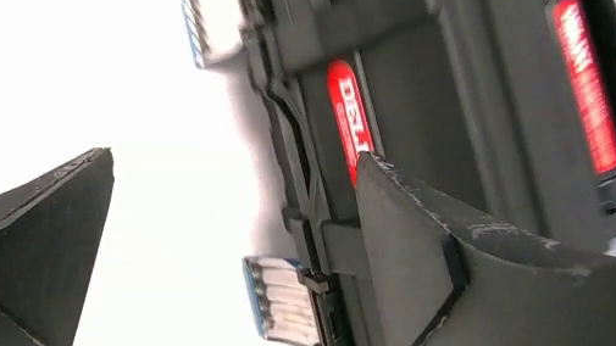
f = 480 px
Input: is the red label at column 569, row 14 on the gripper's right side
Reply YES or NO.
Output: YES.
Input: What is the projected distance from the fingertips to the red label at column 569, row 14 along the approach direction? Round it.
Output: 11 centimetres from the fingertips.
